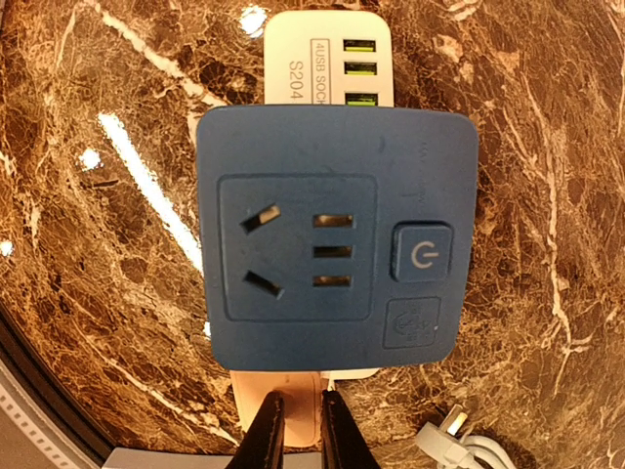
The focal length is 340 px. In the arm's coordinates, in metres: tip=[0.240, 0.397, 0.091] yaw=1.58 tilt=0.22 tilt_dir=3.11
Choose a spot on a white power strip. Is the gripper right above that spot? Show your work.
White power strip: at (326, 56)
Going straight down, the gripper lands at: (303, 302)
Offset right in the image ≈ 0.009 m
Offset up in the image ≈ 0.111 m
Image right, in the arm's axes = (cos(yaw), sin(yaw)) = (cos(1.58), sin(1.58)) = (-0.009, 1.000)
Image up, in the arm's axes = (-sin(yaw), cos(yaw)) = (-1.000, -0.009)
Move = offset right × image right + offset up × image up = 0.009 × (-0.009, 1.000) + 0.111 × (-1.000, -0.009) = (-0.111, 0.008) m
Goal = tip + move = (0.240, 0.397) + (-0.111, 0.008) = (0.129, 0.405) m
Distance to move = √((-0.111)² + 0.008²) = 0.111 m
Lined up (within 0.02 m)? 0.111 ≥ 0.02, so no
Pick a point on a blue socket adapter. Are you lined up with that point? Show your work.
Blue socket adapter: at (337, 209)
Going straight down, the gripper lands at: (303, 302)
Offset right in the image ≈ 0.007 m
Offset up in the image ≈ 0.062 m
Image right, in the arm's axes = (cos(yaw), sin(yaw)) = (cos(1.58), sin(1.58)) = (-0.009, 1.000)
Image up, in the arm's axes = (-sin(yaw), cos(yaw)) = (-1.000, -0.009)
Move = offset right × image right + offset up × image up = 0.007 × (-0.009, 1.000) + 0.062 × (-1.000, -0.009) = (-0.062, 0.006) m
Goal = tip + move = (0.240, 0.397) + (-0.062, 0.006) = (0.178, 0.403) m
Distance to move = √((-0.062)² + 0.006²) = 0.062 m
Lined up (within 0.02 m)? 0.062 ≥ 0.02, so no
